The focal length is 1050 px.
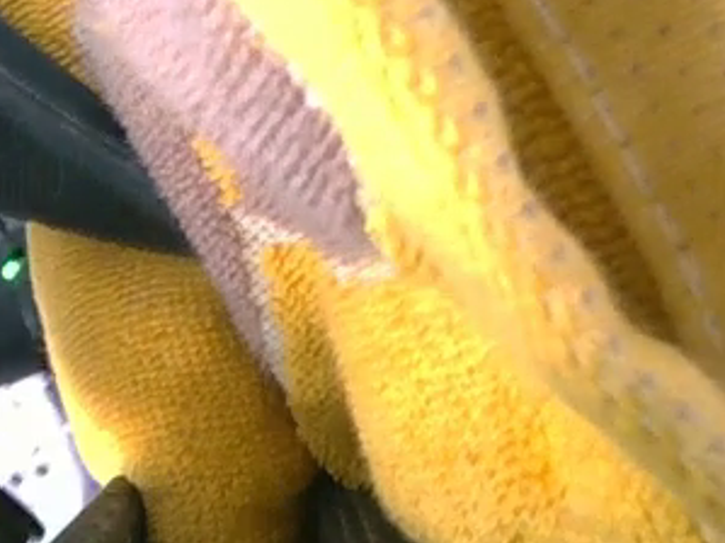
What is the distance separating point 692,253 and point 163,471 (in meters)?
0.078

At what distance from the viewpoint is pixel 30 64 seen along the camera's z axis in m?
0.123

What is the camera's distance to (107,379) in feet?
0.432

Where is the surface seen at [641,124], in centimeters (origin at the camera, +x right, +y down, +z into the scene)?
(1.8, -0.9, 7.1)

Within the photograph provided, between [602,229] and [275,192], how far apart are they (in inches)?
1.32

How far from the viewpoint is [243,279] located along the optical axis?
4.31 inches

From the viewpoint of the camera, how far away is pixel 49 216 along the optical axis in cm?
13.9

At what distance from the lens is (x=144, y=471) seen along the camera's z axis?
13.0 centimetres

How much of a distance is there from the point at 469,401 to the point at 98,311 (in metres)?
0.061

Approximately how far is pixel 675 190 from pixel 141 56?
0.175 feet

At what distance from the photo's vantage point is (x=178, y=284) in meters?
0.131

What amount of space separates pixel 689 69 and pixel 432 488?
45 millimetres

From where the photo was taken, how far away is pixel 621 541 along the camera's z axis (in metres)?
0.080

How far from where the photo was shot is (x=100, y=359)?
0.132m

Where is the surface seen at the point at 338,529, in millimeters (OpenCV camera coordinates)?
(-3, 31, 125)

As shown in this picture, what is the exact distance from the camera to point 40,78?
0.402ft

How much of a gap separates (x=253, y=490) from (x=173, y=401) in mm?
15

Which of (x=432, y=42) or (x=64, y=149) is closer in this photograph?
(x=432, y=42)

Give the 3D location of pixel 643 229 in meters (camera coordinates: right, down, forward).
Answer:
(0.019, -0.003, 0.072)
